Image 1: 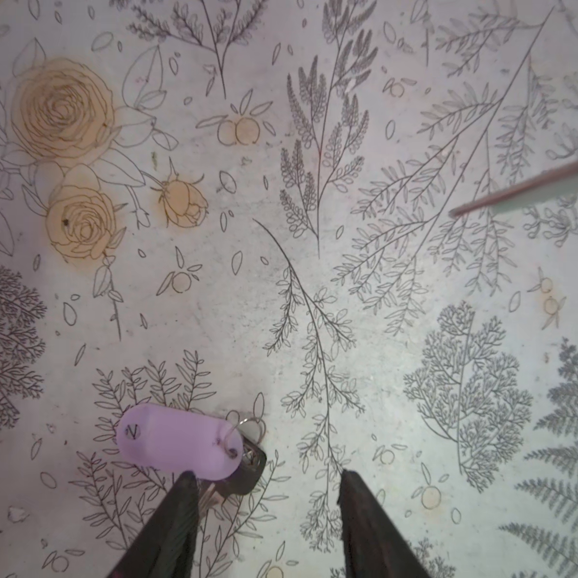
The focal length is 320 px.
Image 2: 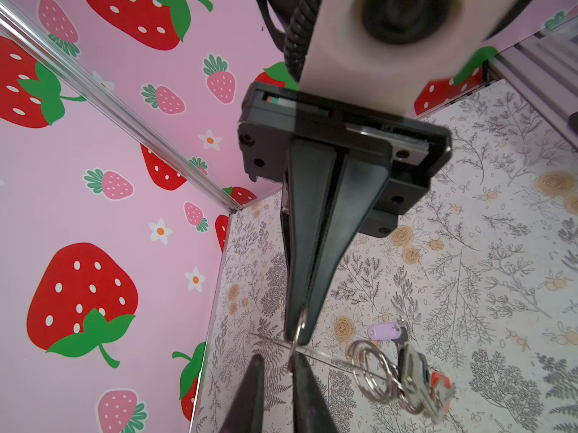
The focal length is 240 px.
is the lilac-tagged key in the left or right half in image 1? left
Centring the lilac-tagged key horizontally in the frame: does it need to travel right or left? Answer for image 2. left
